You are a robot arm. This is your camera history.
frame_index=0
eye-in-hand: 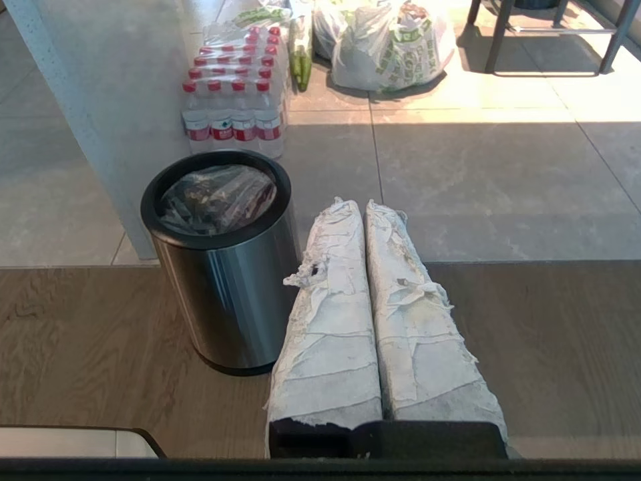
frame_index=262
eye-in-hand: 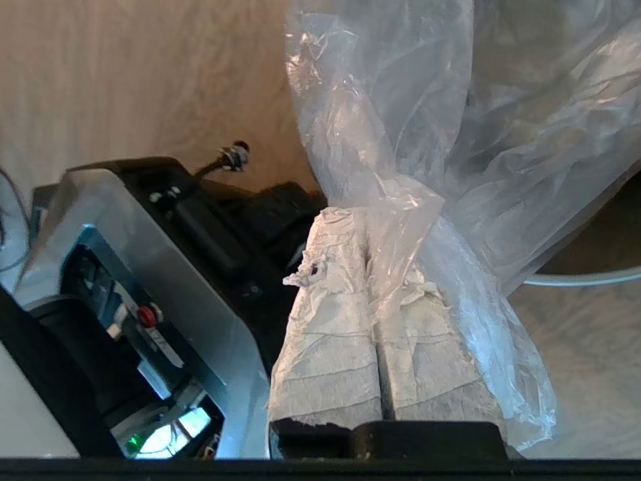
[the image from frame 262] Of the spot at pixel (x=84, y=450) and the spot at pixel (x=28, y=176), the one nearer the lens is the spot at pixel (x=84, y=450).
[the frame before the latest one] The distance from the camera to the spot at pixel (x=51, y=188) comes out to 45 in.
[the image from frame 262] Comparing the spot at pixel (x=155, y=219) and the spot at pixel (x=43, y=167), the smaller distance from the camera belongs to the spot at pixel (x=155, y=219).
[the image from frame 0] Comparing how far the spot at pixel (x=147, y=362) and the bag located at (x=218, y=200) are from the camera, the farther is the spot at pixel (x=147, y=362).
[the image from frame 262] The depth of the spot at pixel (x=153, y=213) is 17 in.
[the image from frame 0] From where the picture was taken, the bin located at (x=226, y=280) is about 23 in away.
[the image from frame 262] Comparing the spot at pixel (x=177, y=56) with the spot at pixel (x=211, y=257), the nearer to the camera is the spot at pixel (x=211, y=257).
